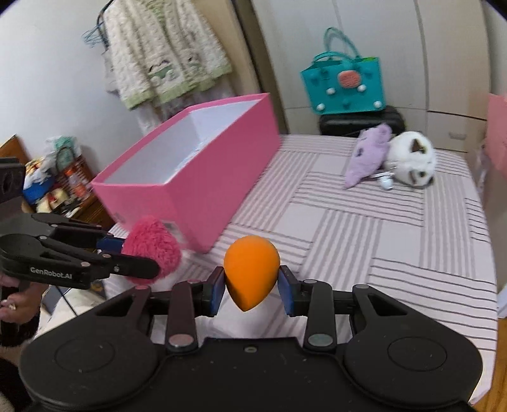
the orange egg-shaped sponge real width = 3.9 centimetres.
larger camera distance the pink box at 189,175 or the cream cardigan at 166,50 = The cream cardigan.
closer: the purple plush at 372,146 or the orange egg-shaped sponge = The orange egg-shaped sponge.
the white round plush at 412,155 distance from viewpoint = 23.9 centimetres.
